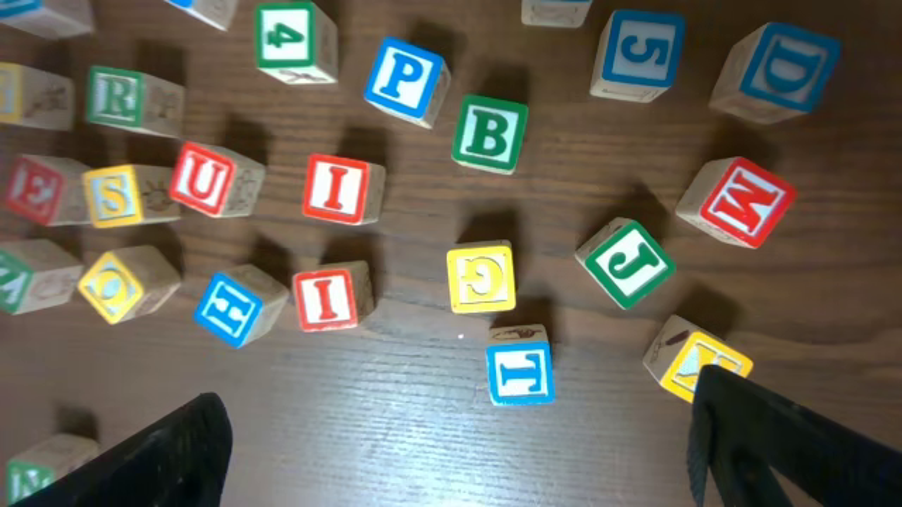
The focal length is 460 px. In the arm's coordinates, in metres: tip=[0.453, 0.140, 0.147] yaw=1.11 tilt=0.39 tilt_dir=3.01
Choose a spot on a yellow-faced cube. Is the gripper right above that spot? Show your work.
Yellow-faced cube: at (481, 261)
Spot straight below the gripper: (482, 311)
Offset right in the picture ~ -0.001 m
Offset up in the picture ~ 0.024 m
Picture right, in the arm's axes = (cos(yaw), sin(yaw)) = (cos(1.11), sin(1.11)) = (0.445, 0.896)
Picture up, in the arm's axes = (-sin(yaw), cos(yaw)) = (-0.896, 0.445)
Move = offset right * picture right + offset up * picture up = -0.001 * (0.445, 0.896) + 0.024 * (-0.896, 0.445) = (-0.022, 0.010) m
Goal = tip + move = (0.453, 0.140) + (-0.022, 0.010) = (0.431, 0.150) m
Length of the move = sqrt((-0.022)**2 + 0.010**2) = 0.024 m
Lined up (within 0.02 m)? 0.024 >= 0.02, so no
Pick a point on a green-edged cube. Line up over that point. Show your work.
Green-edged cube: at (493, 119)
Spot straight below the gripper: (482, 311)
Offset right in the picture ~ 0.005 m
Offset up in the picture ~ 0.089 m
Picture right, in the arm's axes = (cos(yaw), sin(yaw)) = (cos(1.11), sin(1.11)) = (0.445, 0.896)
Picture up, in the arm's axes = (-sin(yaw), cos(yaw)) = (-0.896, 0.445)
Move = offset right * picture right + offset up * picture up = 0.005 * (0.445, 0.896) + 0.089 * (-0.896, 0.445) = (-0.078, 0.044) m
Goal = tip + move = (0.453, 0.140) + (-0.078, 0.044) = (0.375, 0.184) m
Length of the move = sqrt((-0.078)**2 + 0.044**2) = 0.090 m
Lined up to begin with (within 0.02 m)? 0.090 >= 0.02, so no
